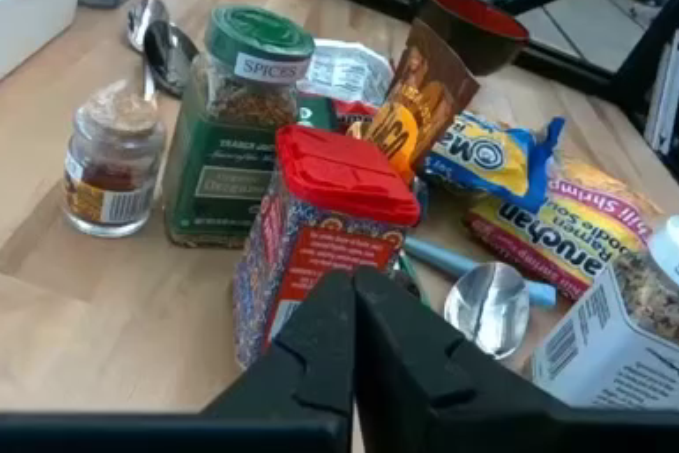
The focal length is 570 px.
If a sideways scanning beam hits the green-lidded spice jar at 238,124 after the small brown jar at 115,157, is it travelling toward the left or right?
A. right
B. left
A

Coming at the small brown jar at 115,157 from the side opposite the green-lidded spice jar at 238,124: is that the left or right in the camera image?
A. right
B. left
B

